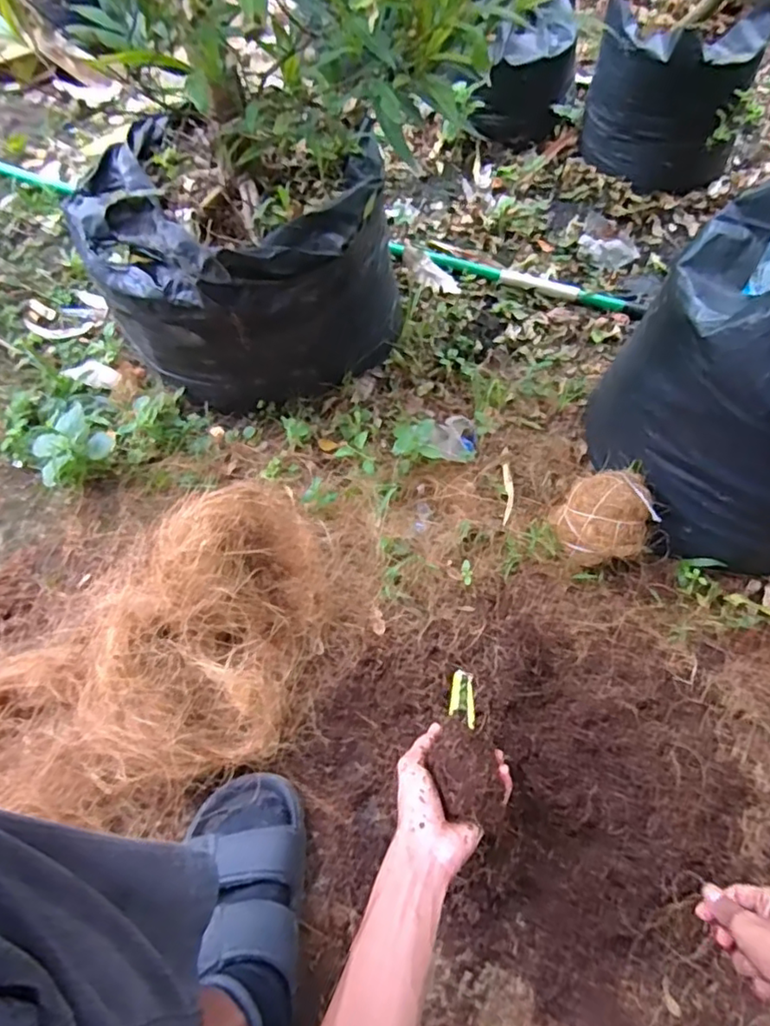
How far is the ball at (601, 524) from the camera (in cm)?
67.9
